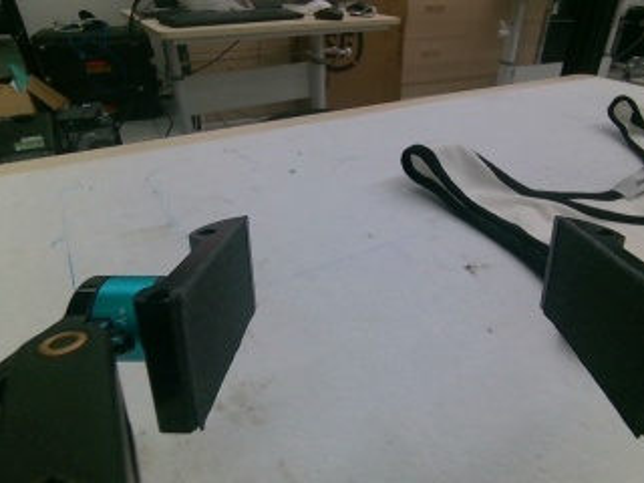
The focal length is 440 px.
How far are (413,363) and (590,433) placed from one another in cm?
6.4

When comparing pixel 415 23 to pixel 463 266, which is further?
pixel 415 23

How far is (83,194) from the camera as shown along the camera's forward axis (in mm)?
298

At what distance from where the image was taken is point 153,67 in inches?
82.24

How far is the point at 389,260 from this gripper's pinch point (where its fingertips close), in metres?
0.114

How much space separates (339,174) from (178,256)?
0.440ft

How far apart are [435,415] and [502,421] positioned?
2.3 centimetres

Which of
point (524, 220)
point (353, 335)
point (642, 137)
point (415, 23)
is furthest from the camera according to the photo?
point (415, 23)

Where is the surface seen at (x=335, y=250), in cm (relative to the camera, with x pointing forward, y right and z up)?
(23.5, 0.8, -0.5)

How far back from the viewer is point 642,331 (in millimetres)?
68

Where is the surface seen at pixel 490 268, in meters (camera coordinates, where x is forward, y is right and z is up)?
(0.217, 0.086, -0.014)

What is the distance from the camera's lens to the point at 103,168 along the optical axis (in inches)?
13.14

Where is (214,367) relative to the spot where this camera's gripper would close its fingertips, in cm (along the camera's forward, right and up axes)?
(-2.7, -4.0, -1.7)

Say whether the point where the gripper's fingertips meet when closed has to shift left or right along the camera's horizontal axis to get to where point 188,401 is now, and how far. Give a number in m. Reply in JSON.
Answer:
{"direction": "left", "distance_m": 0.042}

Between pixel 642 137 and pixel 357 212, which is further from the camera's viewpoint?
pixel 642 137

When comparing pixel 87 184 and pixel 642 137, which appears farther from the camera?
pixel 642 137

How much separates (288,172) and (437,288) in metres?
0.159

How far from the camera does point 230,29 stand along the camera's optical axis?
1.449 meters

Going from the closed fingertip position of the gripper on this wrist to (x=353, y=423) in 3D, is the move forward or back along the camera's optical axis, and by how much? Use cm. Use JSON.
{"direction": "forward", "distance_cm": 3.4}

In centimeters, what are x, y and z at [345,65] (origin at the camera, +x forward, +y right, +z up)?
(200.5, 11.1, 81.0)

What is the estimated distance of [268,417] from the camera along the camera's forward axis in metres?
0.150

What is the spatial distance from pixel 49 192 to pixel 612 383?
328mm

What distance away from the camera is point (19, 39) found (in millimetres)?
1844

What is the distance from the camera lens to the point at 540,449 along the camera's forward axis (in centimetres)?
13.5

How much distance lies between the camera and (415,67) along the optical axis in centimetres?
238.2

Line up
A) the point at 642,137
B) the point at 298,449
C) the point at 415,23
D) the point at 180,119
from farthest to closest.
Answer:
the point at 415,23
the point at 180,119
the point at 642,137
the point at 298,449

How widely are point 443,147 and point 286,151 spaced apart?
0.129m
